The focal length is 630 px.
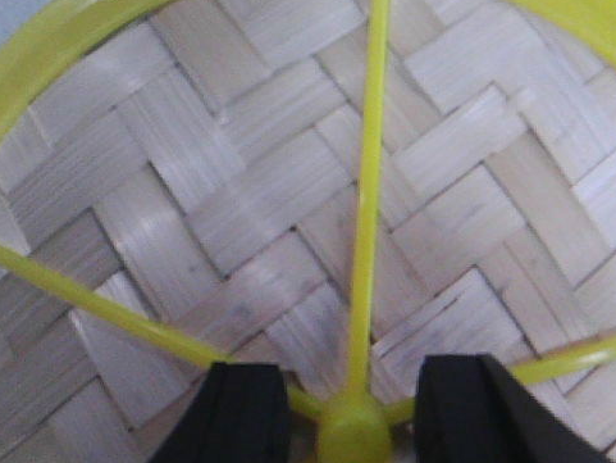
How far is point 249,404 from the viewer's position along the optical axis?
0.322 feet

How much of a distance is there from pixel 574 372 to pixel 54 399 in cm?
11.0

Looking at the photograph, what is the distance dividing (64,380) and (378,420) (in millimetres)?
67

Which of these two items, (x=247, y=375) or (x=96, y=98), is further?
(x=96, y=98)

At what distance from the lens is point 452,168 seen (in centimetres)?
13.2

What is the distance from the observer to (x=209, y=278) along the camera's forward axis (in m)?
0.130

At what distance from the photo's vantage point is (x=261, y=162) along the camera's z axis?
0.435 ft

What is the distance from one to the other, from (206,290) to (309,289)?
0.021m

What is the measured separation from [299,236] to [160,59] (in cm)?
4.9

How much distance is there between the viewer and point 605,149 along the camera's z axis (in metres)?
0.136

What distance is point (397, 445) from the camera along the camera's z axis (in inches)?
4.97

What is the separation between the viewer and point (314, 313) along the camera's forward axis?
0.417 feet

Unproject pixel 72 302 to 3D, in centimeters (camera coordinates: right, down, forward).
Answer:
(-4.9, 1.5, 13.6)

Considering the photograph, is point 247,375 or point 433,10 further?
point 433,10

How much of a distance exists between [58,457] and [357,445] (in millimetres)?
66

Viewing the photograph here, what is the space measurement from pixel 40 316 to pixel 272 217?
0.177 ft

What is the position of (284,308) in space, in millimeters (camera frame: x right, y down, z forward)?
(-5, 16, 128)

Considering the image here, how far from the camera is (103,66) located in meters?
0.140

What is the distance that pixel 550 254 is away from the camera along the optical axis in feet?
0.431

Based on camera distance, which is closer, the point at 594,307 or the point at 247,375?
the point at 247,375

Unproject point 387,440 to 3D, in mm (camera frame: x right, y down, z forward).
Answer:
(15, 39, 117)
